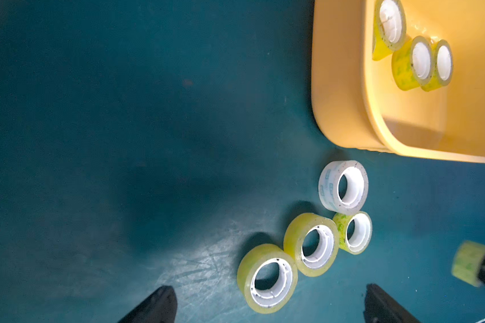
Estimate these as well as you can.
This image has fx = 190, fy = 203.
**Question:** what correction lines the end effector up with the yellowish roll at x=389, y=23? horizontal and vertical
(Unit: centimeters) Leave out the unit. Positive means right and down.
**Answer:** (10.8, -12.5)

**Question:** The tape roll at x=265, y=301 — how far ahead of the fingertips along the approach axis, in centimeters? Leave out the unit.
**Answer:** 2.6

**Question:** Work out how much the end effector should move sideways and vertically to point at the yellow box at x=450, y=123. (Unit: centimeters) Leave out the unit. Positive means right and down.
**Answer:** (22.5, -3.5)

**Question:** Tell me the sideways offset of the tape roll at x=265, y=301 relative to the end effector. (Unit: centimeters) Leave out the unit. Count right as positive.
**Answer:** -0.4

